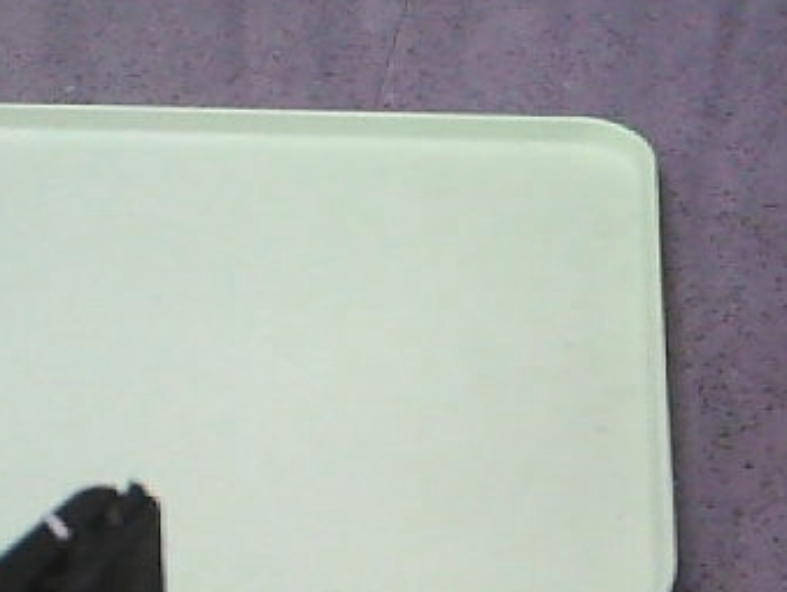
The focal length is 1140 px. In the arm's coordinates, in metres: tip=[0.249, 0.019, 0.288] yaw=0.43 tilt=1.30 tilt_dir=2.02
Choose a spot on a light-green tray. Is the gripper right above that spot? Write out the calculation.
Light-green tray: pixel (180, 346)
Where the gripper would land: below the picture
Error right in the picture ≈ -0.113 m
Error up in the picture ≈ 0.230 m
Picture right, in the arm's axes = (cos(yaw), sin(yaw)) = (cos(0.43), sin(0.43)) = (0.909, 0.417)
Picture up, in the arm's axes = (-sin(yaw), cos(yaw)) = (-0.417, 0.909)
Move = error right × picture right + error up × picture up = -0.113 × (0.909, 0.417) + 0.230 × (-0.417, 0.909) = (-0.199, 0.162) m
New position = tip + move = (0.249, 0.019) + (-0.199, 0.162) = (0.050, 0.181) m
Distance to move = √((-0.199)² + 0.162²) = 0.257 m
Lined up (within 0.02 m)? 0.257 ≥ 0.02, so no
